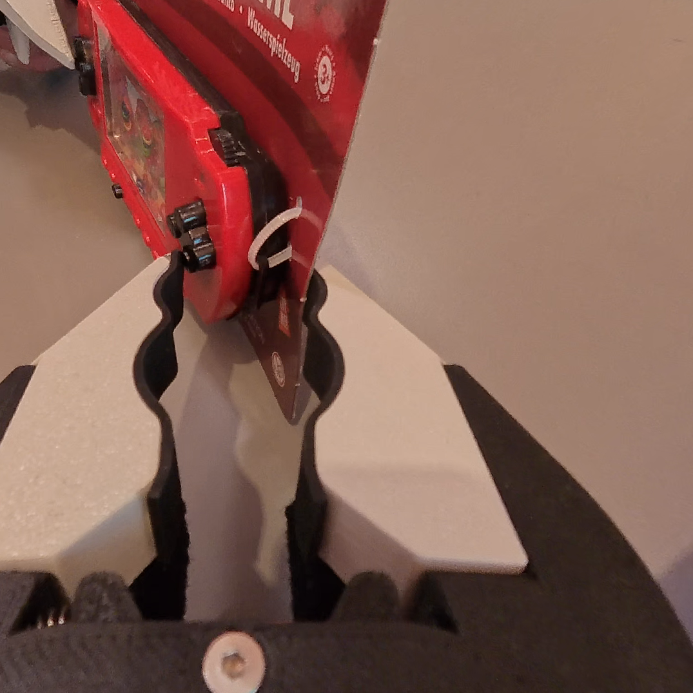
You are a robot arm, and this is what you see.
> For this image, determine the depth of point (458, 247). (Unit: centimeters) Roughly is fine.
The depth is 20 centimeters.
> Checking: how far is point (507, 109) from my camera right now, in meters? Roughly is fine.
Depth: 0.23 meters.
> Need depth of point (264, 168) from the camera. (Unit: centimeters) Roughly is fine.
I'd estimate 12 centimeters.
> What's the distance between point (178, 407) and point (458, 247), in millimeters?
roughly 120 millimeters
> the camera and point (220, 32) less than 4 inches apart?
Nope
